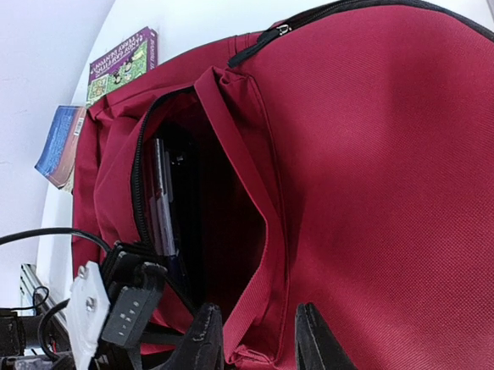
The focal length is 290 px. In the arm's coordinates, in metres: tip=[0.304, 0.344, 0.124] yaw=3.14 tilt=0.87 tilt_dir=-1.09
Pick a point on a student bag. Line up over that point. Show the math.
Student bag: at (407, 176)
Where the gripper would land: (336, 284)
Gap right in the image ≈ 0.048 m
Gap up in the image ≈ 0.058 m
Image right, in the arm's axes = (cos(yaw), sin(yaw)) = (cos(3.14), sin(3.14)) = (-1.000, 0.002)
Image up, in the arm's axes = (-sin(yaw), cos(yaw)) = (-0.002, -1.000)
Move = gap right × image right + gap up × image up = 0.048 × (-1.000, 0.002) + 0.058 × (-0.002, -1.000) = (-0.048, -0.058) m
New position = tip + move = (0.304, 0.344) + (-0.048, -0.058) = (0.256, 0.286) m
Distance to move = √((-0.048)² + (-0.058)²) = 0.075 m
Lined up before moving (within 0.02 m)? 0.075 ≥ 0.02, so no
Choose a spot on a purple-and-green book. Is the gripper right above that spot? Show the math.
Purple-and-green book: at (123, 64)
Where the gripper would land: (336, 284)
Gap right in the image ≈ -0.290 m
Gap up in the image ≈ 0.276 m
Image right, in the arm's axes = (cos(yaw), sin(yaw)) = (cos(3.14), sin(3.14)) = (-1.000, 0.002)
Image up, in the arm's axes = (-sin(yaw), cos(yaw)) = (-0.002, -1.000)
Move = gap right × image right + gap up × image up = -0.290 × (-1.000, 0.002) + 0.276 × (-0.002, -1.000) = (0.289, -0.277) m
New position = tip + move = (0.304, 0.344) + (0.289, -0.277) = (0.593, 0.067) m
Distance to move = √(0.289² + (-0.277)²) = 0.400 m
Lined up (within 0.02 m)? 0.400 ≥ 0.02, so no
